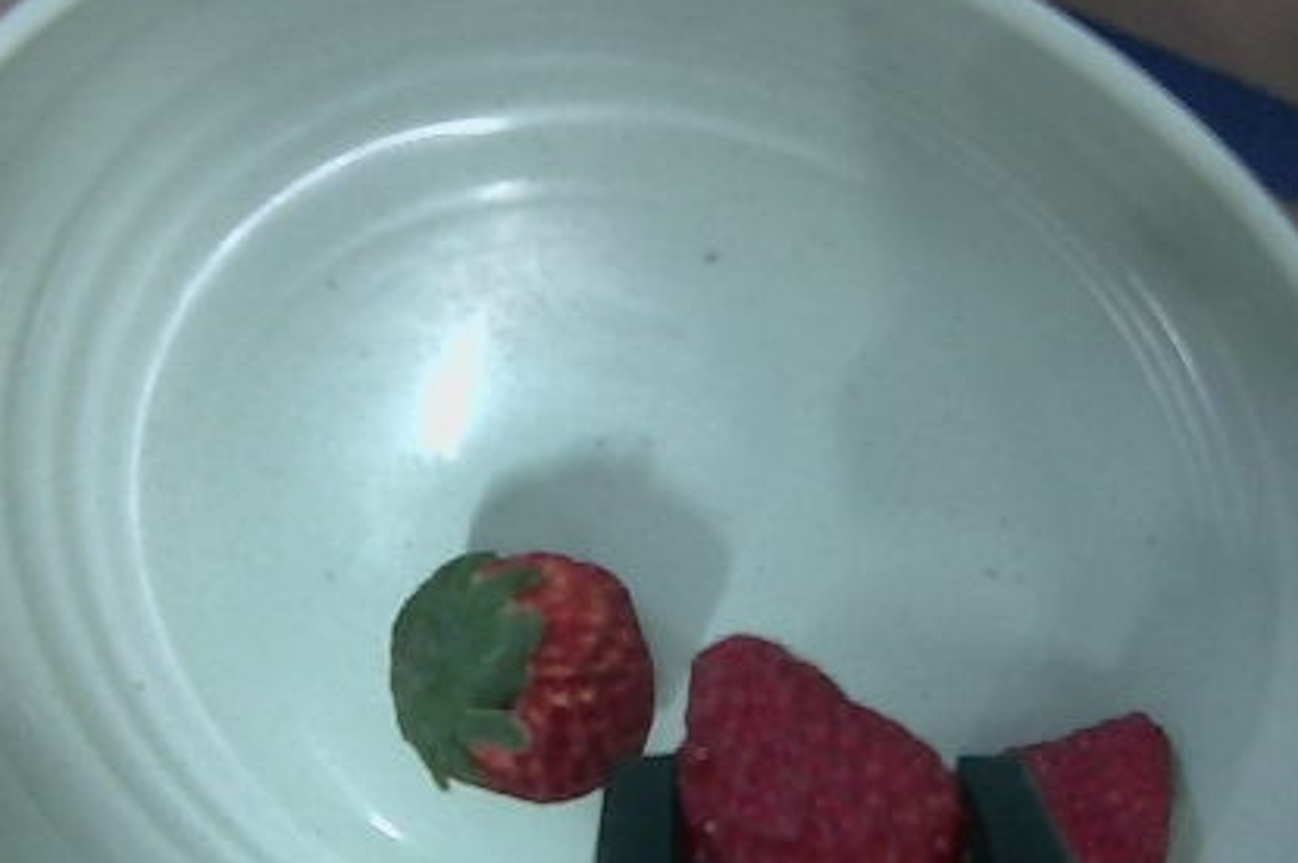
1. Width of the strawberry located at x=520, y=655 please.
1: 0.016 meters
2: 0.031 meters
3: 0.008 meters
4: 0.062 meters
2
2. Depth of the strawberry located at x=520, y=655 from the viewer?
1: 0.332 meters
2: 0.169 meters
2
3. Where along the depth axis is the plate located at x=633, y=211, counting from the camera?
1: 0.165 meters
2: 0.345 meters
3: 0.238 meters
1
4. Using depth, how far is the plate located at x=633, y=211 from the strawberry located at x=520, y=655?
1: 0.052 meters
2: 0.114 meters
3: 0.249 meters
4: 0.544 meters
1
